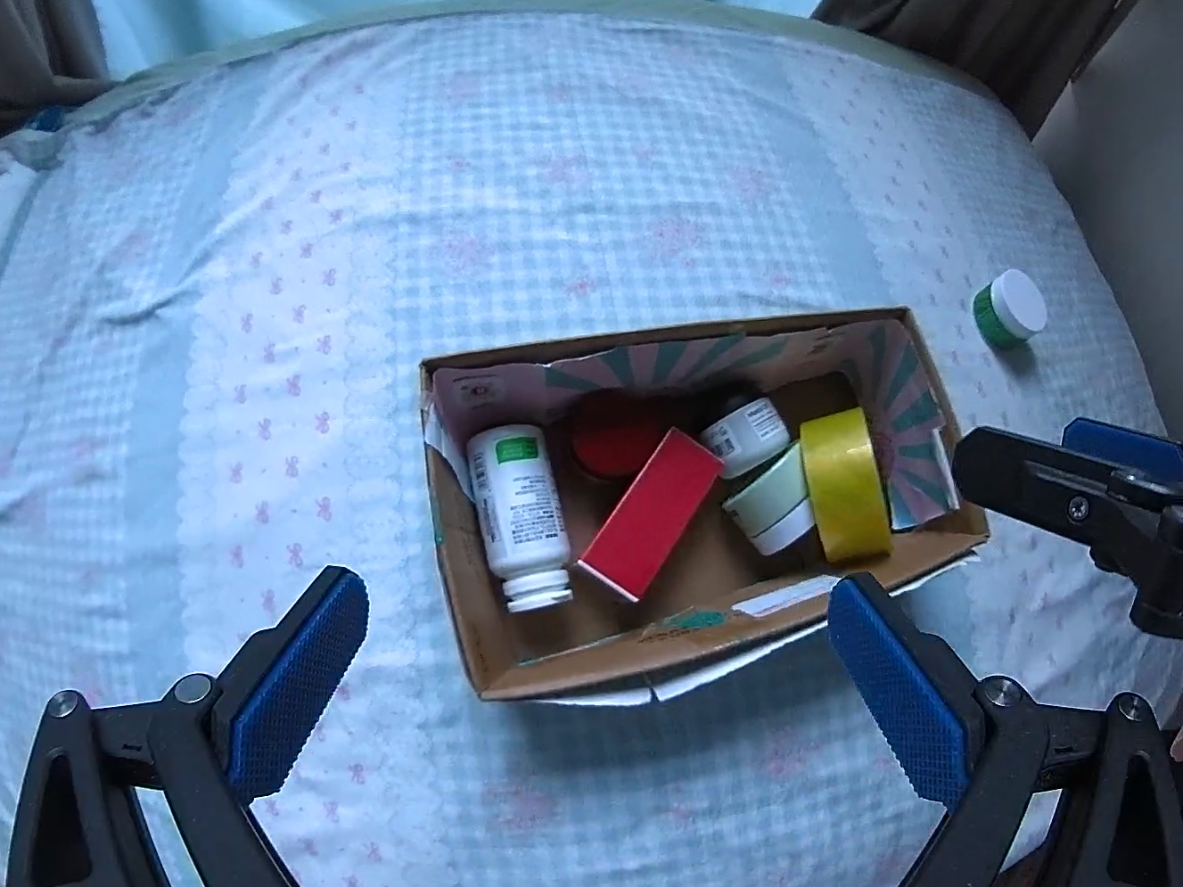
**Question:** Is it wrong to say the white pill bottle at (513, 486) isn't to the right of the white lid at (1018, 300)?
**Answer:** no

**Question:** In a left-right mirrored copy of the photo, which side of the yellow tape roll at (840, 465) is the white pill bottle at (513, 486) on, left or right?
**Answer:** right

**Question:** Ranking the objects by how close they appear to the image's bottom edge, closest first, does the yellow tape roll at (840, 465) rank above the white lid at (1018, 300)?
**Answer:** yes

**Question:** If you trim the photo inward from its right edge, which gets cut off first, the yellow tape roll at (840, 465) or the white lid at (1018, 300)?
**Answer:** the white lid

